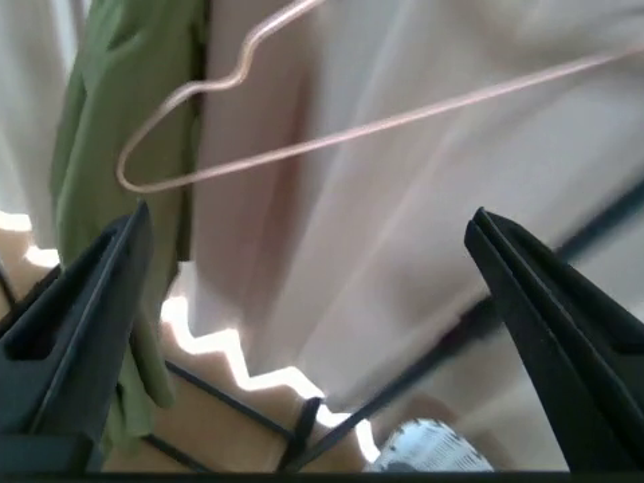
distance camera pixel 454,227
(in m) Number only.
0.640
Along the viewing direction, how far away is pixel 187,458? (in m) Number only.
0.958
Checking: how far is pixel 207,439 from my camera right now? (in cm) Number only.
99.3
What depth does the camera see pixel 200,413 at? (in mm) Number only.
1016
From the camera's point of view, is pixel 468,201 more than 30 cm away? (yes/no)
yes
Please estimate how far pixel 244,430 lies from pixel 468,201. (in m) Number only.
0.762
